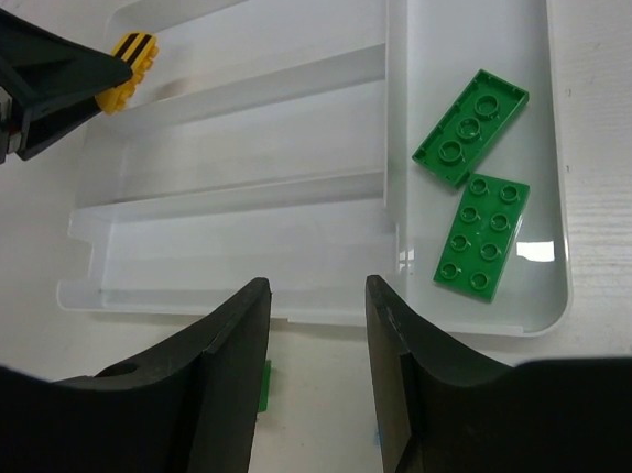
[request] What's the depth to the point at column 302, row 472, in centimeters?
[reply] About 25.6 centimeters
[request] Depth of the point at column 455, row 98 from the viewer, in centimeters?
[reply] About 25.7 centimeters
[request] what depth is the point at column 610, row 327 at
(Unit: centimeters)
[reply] About 20.0 centimeters
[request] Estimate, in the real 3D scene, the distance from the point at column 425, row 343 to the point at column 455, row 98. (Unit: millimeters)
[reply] About 210 millimeters
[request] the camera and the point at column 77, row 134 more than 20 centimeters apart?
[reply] Yes
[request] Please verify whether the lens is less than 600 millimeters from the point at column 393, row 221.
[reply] Yes
